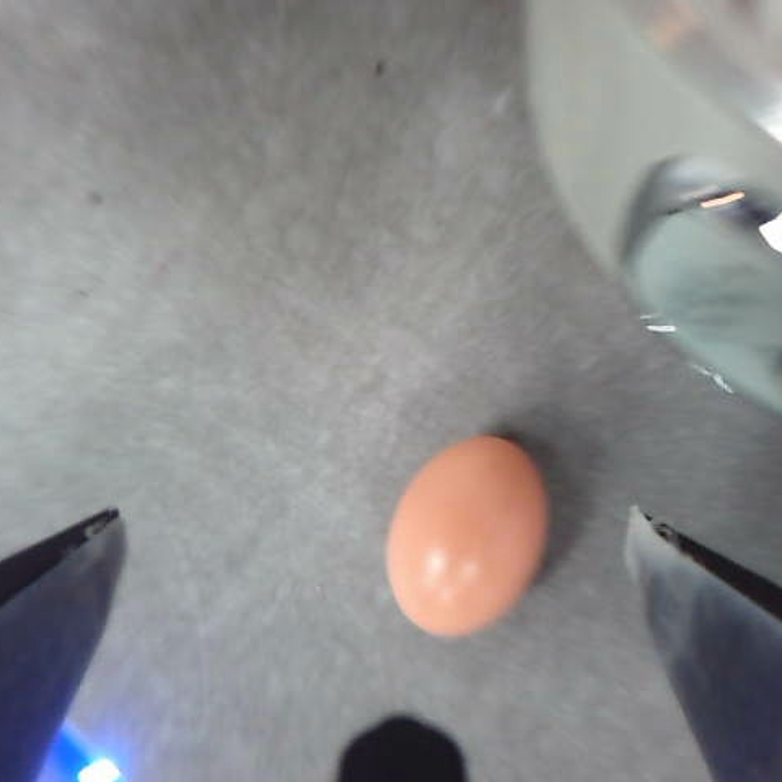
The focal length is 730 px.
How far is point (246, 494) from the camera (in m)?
0.257
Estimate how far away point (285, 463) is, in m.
0.256
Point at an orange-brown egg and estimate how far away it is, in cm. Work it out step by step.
Position in the image: (470, 536)
Edge pixels: (468, 439), (468, 634)
Size in the image = 634 - 439 = 195 px
Real size ≈ 5.6 cm
Depth = focal length · real size / size in the image = 730 · 5.6 / 195 = 21.0 cm
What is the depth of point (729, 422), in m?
0.227
